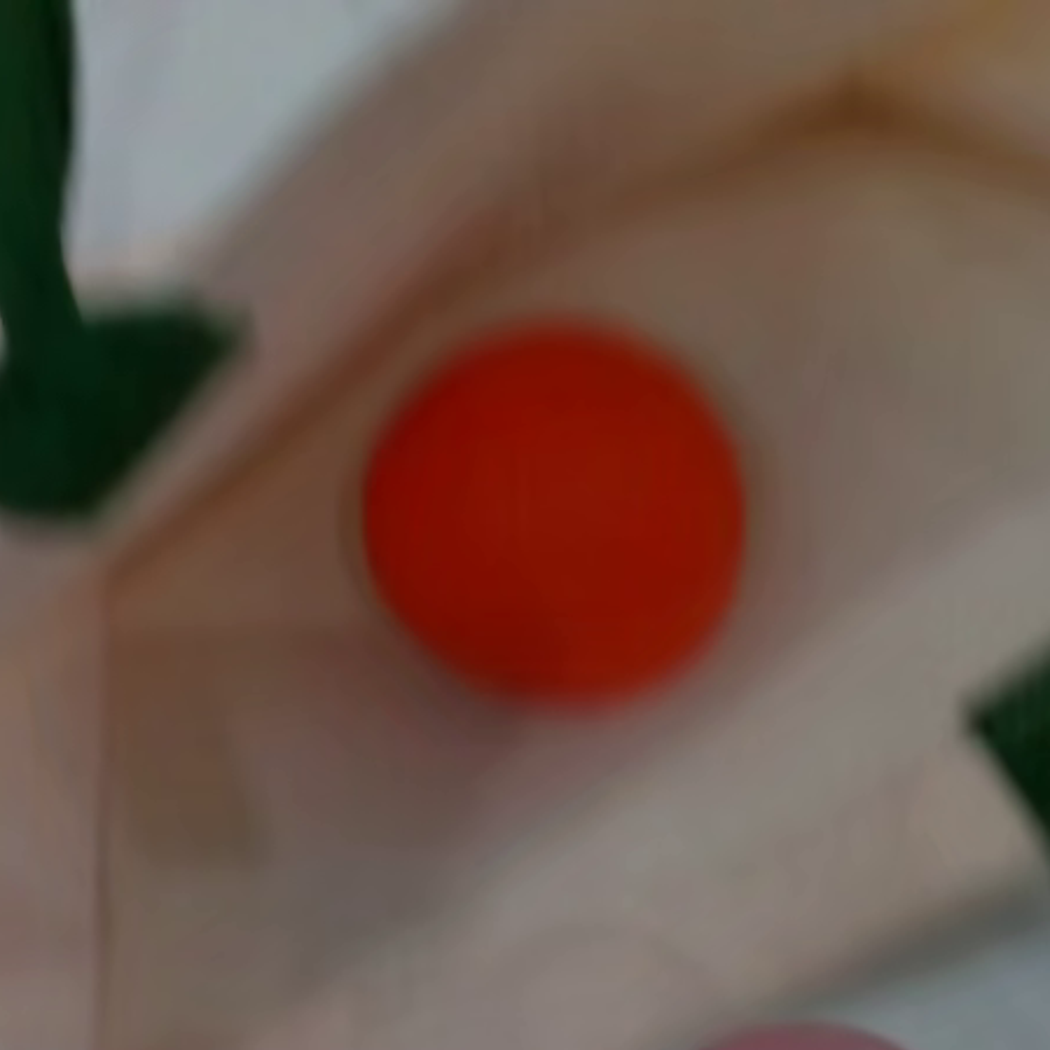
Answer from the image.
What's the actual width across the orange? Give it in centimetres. about 10.5 cm
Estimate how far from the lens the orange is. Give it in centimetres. about 37.0 cm
